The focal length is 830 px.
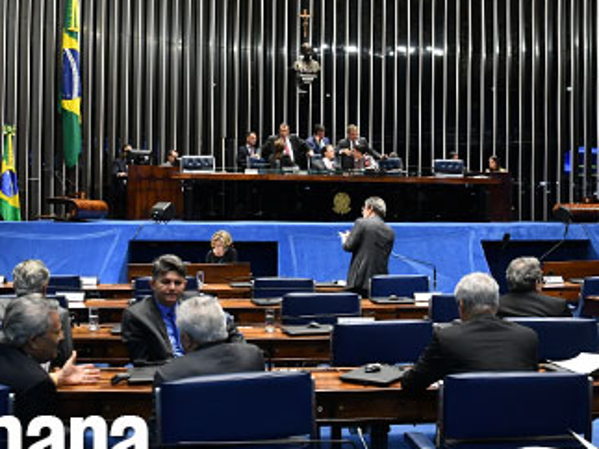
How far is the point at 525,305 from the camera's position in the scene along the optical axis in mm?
4462

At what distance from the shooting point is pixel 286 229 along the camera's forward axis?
10.1m

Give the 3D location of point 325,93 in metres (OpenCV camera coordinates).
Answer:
(0.50, -2.51, 15.91)

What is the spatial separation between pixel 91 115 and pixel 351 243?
8391 millimetres

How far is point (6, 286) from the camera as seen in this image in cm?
676

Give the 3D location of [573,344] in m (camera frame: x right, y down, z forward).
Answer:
(1.34, 0.59, 4.04)

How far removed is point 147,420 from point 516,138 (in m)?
13.5

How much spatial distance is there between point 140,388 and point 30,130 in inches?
442

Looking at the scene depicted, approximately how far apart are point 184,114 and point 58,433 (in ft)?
44.0

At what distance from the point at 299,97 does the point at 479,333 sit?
13022 millimetres

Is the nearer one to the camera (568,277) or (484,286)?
(484,286)

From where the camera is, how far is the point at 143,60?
49.0ft

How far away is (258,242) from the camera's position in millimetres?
10138

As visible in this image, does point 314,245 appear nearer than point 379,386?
No

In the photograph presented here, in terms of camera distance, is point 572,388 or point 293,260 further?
point 293,260

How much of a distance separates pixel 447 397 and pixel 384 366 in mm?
1036

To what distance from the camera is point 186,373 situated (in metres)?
2.78

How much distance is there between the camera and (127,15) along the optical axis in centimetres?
1476

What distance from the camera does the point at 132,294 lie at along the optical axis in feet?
22.5

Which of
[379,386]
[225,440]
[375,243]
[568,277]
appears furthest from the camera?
[568,277]

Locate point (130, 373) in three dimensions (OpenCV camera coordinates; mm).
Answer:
(-677, 600, 3371)

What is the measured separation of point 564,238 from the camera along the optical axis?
410 inches

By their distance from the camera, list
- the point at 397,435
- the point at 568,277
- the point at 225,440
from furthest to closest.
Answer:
the point at 568,277 > the point at 397,435 > the point at 225,440
